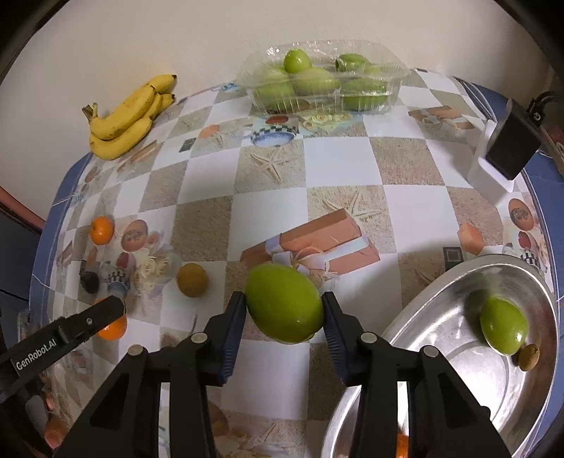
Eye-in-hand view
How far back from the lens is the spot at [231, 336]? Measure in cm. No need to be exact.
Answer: 8 centimeters
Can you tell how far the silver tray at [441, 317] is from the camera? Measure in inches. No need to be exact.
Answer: 5 inches
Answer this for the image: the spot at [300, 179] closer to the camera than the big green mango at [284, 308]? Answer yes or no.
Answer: no
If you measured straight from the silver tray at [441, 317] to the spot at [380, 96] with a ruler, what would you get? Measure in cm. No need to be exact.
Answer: 22 centimeters
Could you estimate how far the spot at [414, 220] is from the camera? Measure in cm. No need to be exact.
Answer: 15 centimeters
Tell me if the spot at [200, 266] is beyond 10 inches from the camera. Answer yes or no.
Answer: no
